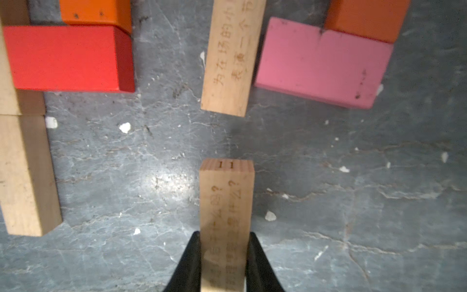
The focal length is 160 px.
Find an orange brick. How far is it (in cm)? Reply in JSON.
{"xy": [81, 12], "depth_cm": 8.1}
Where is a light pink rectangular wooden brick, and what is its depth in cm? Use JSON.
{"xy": [326, 66], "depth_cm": 8.4}
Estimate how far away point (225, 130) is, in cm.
10.5
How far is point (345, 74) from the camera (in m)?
0.084
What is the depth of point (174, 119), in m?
0.105
